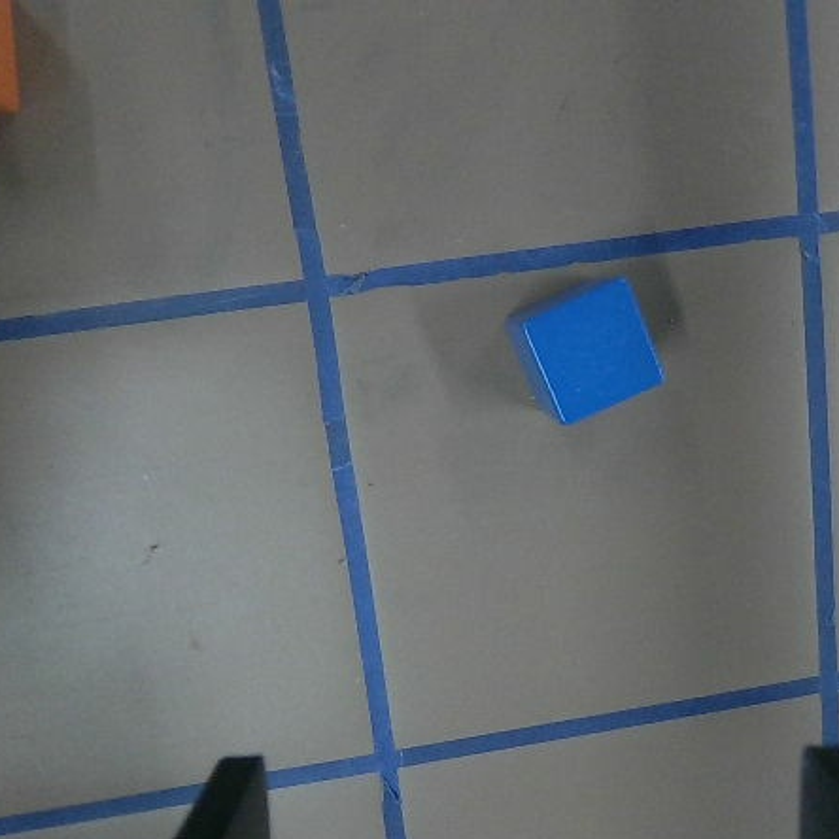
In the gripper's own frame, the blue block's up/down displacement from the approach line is 8.1 centimetres up.
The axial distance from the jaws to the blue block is 22.2 centimetres.
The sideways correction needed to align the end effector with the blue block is 3.8 centimetres right.
